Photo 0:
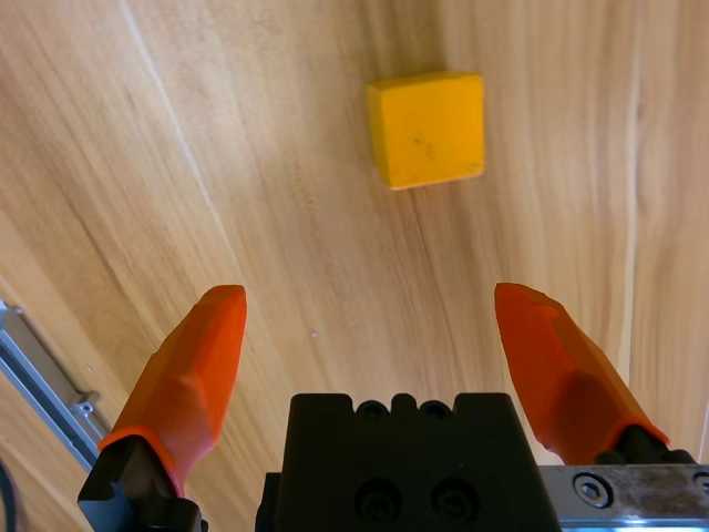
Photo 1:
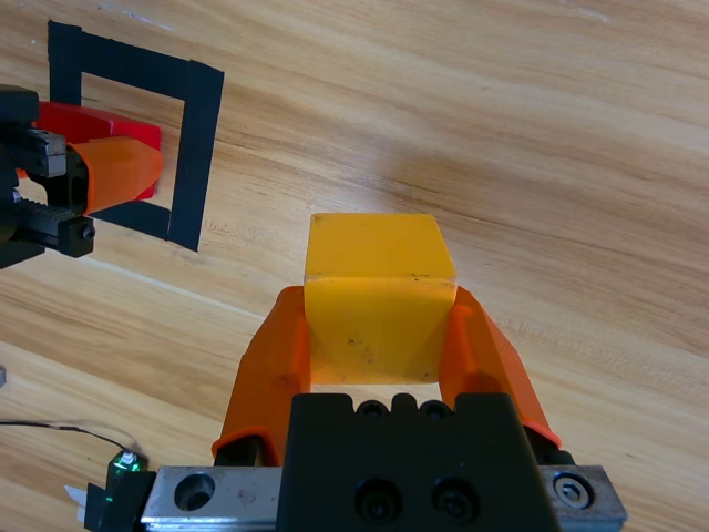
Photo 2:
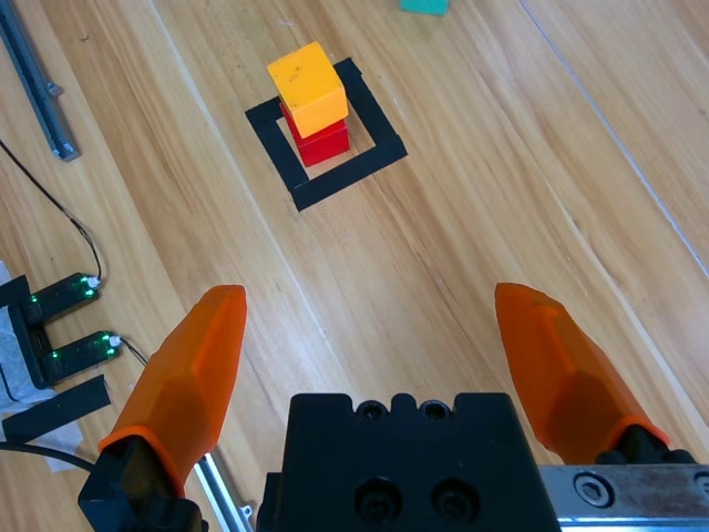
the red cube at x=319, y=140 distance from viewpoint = 0.328 m
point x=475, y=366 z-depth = 0.334 m
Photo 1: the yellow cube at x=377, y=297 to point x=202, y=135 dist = 0.169 m
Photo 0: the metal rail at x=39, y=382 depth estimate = 0.226 m
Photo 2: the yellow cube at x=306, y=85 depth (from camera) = 0.286 m
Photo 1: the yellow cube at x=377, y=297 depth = 0.119 m
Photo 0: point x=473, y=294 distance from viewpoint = 0.254 m
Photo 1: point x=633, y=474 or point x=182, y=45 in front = point x=182, y=45
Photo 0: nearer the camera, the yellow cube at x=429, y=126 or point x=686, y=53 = the yellow cube at x=429, y=126
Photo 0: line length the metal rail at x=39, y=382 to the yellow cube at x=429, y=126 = 0.234 m
